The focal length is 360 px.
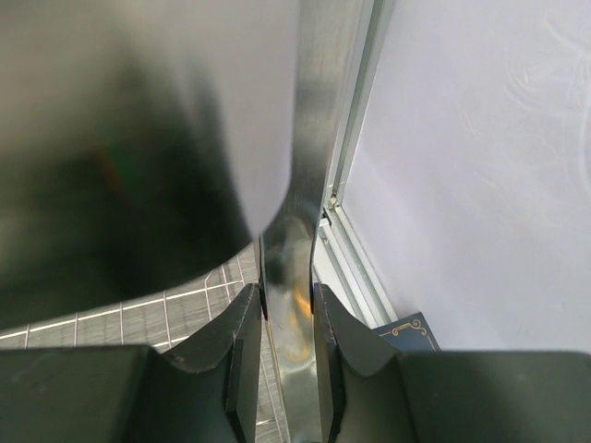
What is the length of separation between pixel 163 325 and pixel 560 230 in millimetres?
332

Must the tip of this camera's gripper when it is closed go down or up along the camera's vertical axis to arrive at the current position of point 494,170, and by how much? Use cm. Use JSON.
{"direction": "up", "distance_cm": 5.3}

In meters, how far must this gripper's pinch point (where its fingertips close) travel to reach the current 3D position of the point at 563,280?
0.181

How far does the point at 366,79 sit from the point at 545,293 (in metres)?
0.254

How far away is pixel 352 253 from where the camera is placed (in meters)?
0.416

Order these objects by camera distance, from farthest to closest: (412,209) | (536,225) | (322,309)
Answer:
(412,209)
(536,225)
(322,309)

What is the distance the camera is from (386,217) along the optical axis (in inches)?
16.49

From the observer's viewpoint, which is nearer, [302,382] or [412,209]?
[302,382]

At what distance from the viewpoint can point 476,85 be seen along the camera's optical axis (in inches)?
9.66

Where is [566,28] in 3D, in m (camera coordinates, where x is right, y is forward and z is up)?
(0.136, 0.181, 0.098)

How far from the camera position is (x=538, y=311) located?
0.799 feet

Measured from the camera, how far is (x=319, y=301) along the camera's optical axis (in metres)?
0.103

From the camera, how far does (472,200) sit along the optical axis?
10.99 inches

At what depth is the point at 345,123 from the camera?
413 millimetres

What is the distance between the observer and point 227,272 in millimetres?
383

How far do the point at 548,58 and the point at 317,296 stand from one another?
0.191 meters

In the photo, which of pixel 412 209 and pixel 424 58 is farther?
pixel 412 209

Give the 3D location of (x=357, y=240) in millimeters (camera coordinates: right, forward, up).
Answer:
(72, 429, -23)

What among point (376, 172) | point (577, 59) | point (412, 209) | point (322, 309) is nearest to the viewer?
point (322, 309)

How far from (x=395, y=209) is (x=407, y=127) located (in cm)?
9.5

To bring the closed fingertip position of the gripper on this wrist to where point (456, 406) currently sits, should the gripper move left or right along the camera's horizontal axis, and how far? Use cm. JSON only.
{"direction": "right", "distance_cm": 1.6}

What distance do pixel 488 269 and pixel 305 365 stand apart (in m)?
0.207

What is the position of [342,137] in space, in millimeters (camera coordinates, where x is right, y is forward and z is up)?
(53, 425, 99)

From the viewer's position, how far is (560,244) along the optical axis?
215 mm

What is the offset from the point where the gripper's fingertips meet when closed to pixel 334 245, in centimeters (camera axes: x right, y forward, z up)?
(4.6, 26.4, -1.0)

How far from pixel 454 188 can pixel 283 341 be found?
0.737 feet

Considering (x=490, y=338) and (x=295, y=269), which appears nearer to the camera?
(x=490, y=338)
